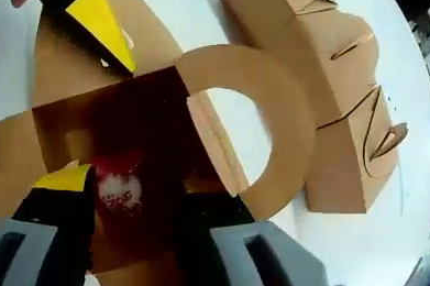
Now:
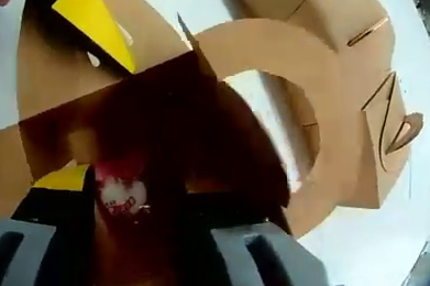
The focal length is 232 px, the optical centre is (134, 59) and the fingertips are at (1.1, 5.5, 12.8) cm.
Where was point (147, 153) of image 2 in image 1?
[144, 147]
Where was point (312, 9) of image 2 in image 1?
[300, 26]
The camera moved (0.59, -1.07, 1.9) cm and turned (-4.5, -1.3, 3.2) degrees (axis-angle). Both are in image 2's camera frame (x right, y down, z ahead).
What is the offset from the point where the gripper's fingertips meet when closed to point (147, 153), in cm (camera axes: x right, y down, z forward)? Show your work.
Match in image 1: (144, 147)
Lens distortion: small
With the camera's turn undone = (144, 147) rotated by (4.5, 1.3, -3.2) degrees = (153, 126)
Shift in y = 126 - 153 = -27 px
Pixels from centre = 126 - 59 = 67 px
Depth = (focal length * move down - pixels from centre * move ahead) / shift = (232 * (-1.07) - 67 * 1.9) / (-27) = (-248.24 - 127.3) / (-27) = -375.54 / (-27) = 13.9 cm
Right of the camera: about 0.8 cm
Down from the camera: about 6.0 cm
From the fingertips = (right, down, depth) - fingertips = (0.8, 6.0, 13.9) - (1.1, 5.5, 12.8) = (-0.3, 0.5, 1.1) cm
Is that point where the fingertips would close? maybe
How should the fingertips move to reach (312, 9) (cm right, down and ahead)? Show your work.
Match in image 1: (300, 26)
Lens distortion: too large to triangulate
Depth by eye: about 13.4 cm
Right of the camera: about 13.6 cm
Down from the camera: about -3.8 cm
From the fingertips = (right, down, depth) - fingertips = (13.6, -3.8, 13.4) - (1.1, 5.5, 12.8) = (12.5, -9.3, 0.6) cm
Is that point where the fingertips would close? no
